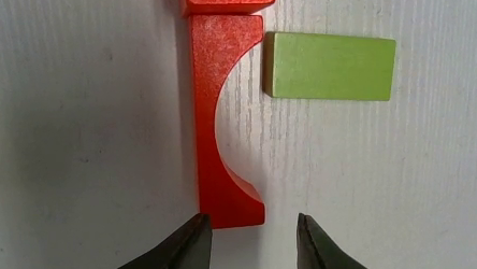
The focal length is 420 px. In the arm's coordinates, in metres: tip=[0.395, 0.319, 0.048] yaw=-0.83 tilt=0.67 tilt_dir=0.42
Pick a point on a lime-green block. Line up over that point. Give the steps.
Lime-green block: at (330, 67)
Where the gripper would land: (248, 216)
Error right in the image ≈ 0.034 m
Error up in the image ≈ 0.054 m
Image right, in the arm's axes = (cos(yaw), sin(yaw)) = (cos(-0.83), sin(-0.83)) = (0.675, -0.738)
Image up, in the arm's axes = (-sin(yaw), cos(yaw)) = (0.738, 0.675)
Move = error right * image right + error up * image up = 0.034 * (0.675, -0.738) + 0.054 * (0.738, 0.675) = (0.063, 0.011) m
New position = tip + move = (0.395, 0.319) + (0.063, 0.011) = (0.458, 0.330) m
Distance to move = sqrt(0.063^2 + 0.011^2) = 0.064 m
Lined up already (within 0.02 m)? 0.064 >= 0.02, so no
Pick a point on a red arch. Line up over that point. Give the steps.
Red arch: at (205, 119)
Where the gripper would land: (248, 216)
Error right in the image ≈ -0.015 m
Error up in the image ≈ 0.037 m
Image right, in the arm's axes = (cos(yaw), sin(yaw)) = (cos(-0.83), sin(-0.83)) = (0.675, -0.738)
Image up, in the arm's axes = (-sin(yaw), cos(yaw)) = (0.738, 0.675)
Move = error right * image right + error up * image up = -0.015 * (0.675, -0.738) + 0.037 * (0.738, 0.675) = (0.017, 0.036) m
New position = tip + move = (0.395, 0.319) + (0.017, 0.036) = (0.412, 0.355) m
Distance to move = sqrt(0.017^2 + 0.036^2) = 0.040 m
Lined up already (within 0.02 m)? 0.040 >= 0.02, so no
